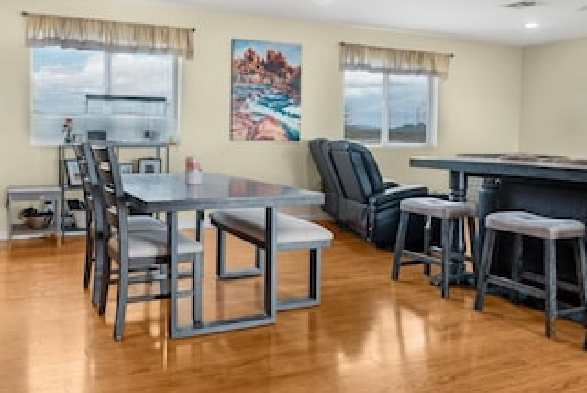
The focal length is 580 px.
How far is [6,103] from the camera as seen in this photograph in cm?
535

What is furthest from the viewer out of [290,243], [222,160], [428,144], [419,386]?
[428,144]

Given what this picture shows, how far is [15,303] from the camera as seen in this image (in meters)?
3.55

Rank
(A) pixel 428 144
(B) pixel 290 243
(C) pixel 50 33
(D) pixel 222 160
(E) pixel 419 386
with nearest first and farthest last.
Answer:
(E) pixel 419 386
(B) pixel 290 243
(C) pixel 50 33
(D) pixel 222 160
(A) pixel 428 144

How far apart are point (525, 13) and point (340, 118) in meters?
2.36

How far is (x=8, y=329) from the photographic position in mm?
3134

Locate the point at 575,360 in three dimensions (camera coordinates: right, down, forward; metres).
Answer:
(1.35, 0.78, 2.97)

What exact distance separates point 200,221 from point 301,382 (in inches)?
61.8

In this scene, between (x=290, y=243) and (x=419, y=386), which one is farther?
(x=290, y=243)

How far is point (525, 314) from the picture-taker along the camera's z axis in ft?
12.1

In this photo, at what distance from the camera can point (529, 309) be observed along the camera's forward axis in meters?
3.80

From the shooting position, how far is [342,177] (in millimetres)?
5936

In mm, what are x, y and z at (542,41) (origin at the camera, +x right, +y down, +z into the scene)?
(3424, -2161, 7983)

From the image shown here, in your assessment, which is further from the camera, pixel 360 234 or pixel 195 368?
pixel 360 234

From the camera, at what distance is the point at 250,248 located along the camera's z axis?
5.29 meters

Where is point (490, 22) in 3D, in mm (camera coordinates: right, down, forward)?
(2307, -2049, 6728)

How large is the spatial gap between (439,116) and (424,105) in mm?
256

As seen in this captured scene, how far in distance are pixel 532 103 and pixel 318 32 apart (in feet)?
11.6

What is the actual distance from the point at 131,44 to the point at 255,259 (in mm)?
2644

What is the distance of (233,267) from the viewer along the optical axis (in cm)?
458

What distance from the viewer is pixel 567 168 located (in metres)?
3.28

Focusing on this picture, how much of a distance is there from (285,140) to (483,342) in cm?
404
